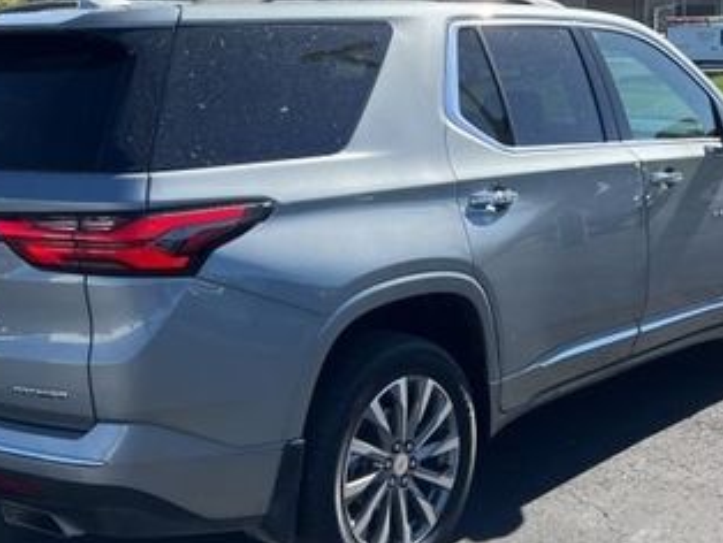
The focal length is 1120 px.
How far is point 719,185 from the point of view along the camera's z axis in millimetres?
5092

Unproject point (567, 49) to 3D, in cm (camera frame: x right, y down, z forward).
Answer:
(83, -89, 454)

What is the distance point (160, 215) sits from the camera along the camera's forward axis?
113 inches

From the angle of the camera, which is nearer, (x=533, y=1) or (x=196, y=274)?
(x=196, y=274)

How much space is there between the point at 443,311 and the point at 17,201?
1528mm

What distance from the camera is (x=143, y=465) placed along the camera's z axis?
292 cm

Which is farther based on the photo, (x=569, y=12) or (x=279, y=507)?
(x=569, y=12)

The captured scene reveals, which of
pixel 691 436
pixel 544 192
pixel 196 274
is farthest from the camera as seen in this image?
pixel 691 436

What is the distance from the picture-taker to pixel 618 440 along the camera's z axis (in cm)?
496

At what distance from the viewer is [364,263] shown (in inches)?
131

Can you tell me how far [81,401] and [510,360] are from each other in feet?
5.45

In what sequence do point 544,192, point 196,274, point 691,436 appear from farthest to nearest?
point 691,436 → point 544,192 → point 196,274

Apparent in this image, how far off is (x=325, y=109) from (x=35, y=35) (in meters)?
0.87

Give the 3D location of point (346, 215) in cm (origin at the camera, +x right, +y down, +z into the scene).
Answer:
(-4, -17, 331)

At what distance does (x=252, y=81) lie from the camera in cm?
324

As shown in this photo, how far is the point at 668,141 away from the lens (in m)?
4.85

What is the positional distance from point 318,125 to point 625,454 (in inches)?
88.5

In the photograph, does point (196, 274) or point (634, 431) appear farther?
point (634, 431)

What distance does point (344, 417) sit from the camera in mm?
3346

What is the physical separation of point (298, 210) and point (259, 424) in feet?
2.01

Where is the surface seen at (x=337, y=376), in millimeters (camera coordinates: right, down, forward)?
(-73, 317, 3379)

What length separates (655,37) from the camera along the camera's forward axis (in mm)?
5120

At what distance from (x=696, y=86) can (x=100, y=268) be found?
11.1ft
